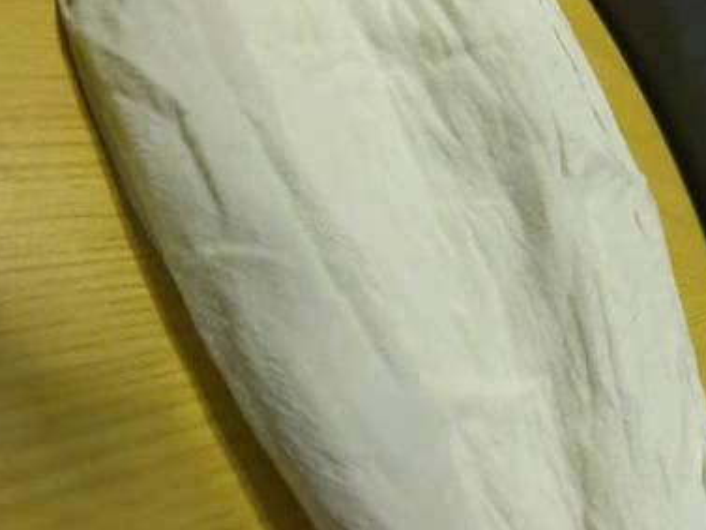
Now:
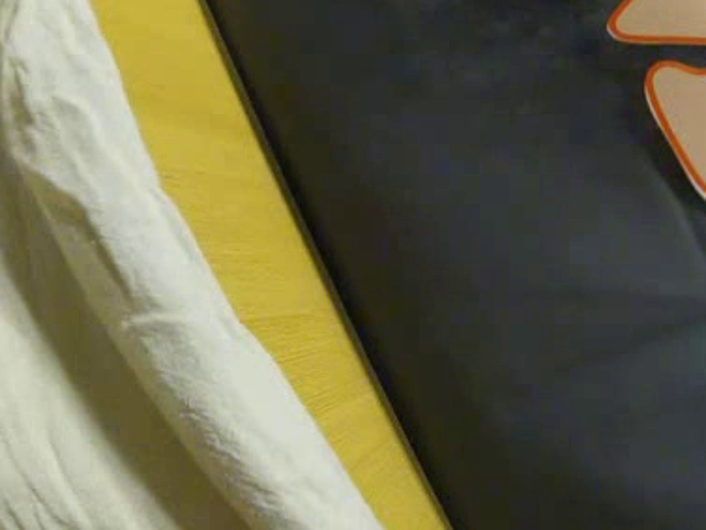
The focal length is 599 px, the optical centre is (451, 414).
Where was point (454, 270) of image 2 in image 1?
out of view
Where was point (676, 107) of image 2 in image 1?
out of view
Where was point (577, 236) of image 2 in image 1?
out of view
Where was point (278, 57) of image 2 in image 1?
[650, 19]
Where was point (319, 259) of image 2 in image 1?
[691, 189]
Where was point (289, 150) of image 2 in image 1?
[665, 97]
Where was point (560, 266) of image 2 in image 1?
out of view
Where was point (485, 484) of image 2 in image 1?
out of view
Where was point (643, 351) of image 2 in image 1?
out of view
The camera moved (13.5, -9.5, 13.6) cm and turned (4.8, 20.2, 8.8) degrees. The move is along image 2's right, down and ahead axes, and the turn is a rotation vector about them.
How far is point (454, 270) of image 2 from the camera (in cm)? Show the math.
Match in image 1: out of view, so can't triangulate
Depth ~ 51.4 cm
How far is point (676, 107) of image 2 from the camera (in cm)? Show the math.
Match in image 1: out of view, so can't triangulate
Depth ~ 40.6 cm
